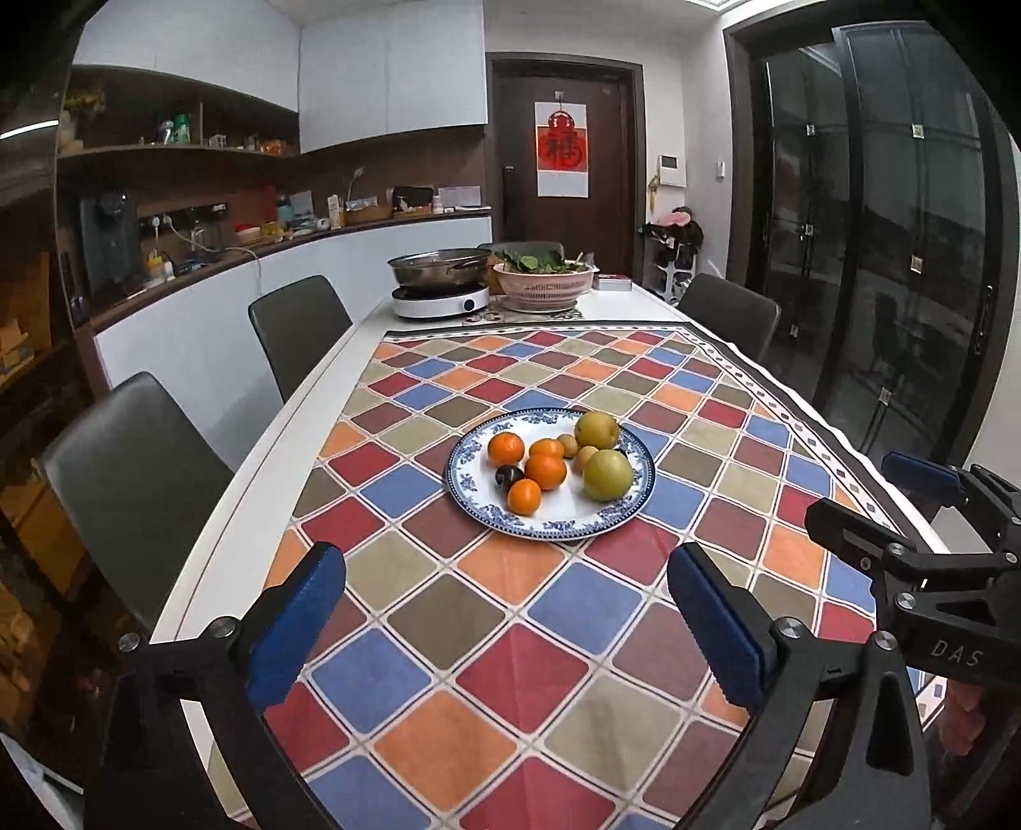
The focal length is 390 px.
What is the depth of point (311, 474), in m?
0.42
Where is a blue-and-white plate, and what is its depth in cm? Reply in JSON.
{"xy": [565, 517], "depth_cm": 35.6}
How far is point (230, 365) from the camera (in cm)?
101.4
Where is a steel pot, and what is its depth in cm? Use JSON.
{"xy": [448, 269], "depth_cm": 83.2}
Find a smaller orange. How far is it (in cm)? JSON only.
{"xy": [547, 471], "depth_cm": 37.4}
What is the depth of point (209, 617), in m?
0.25
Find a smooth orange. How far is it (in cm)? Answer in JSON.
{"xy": [505, 447], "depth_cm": 40.7}
